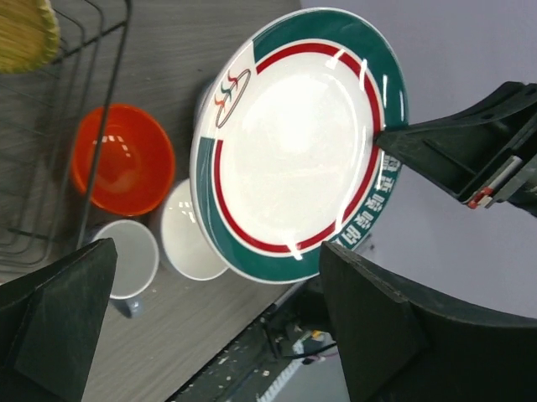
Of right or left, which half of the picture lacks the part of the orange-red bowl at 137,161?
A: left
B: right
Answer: B
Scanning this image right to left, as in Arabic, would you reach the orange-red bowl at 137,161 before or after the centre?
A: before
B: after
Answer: B
